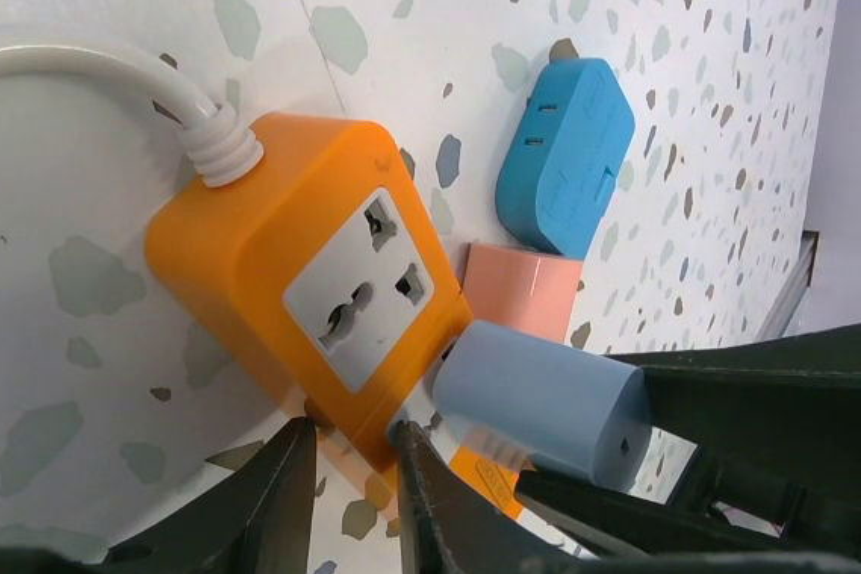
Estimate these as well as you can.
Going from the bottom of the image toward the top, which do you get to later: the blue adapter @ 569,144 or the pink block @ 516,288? The blue adapter.
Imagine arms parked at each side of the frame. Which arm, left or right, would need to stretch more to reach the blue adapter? Left.
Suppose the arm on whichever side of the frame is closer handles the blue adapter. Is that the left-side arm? No.
